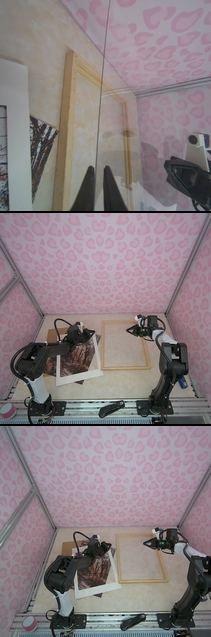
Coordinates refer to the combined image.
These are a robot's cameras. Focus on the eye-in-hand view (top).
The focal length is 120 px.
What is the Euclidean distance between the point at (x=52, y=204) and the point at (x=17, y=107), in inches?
As the crow flies, the point at (x=52, y=204) to the point at (x=17, y=107) is 5.5 in.
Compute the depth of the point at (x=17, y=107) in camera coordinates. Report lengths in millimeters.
In camera coordinates, the point at (x=17, y=107) has a depth of 141 mm.
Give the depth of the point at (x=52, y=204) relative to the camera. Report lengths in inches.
In this image, the depth of the point at (x=52, y=204) is roughly 6.7 in.
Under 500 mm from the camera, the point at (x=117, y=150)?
Yes
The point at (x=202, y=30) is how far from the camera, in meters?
Measured from the camera, the point at (x=202, y=30) is 0.379 m away.
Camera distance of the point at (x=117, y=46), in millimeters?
The z-distance from the camera to the point at (x=117, y=46) is 414 mm.
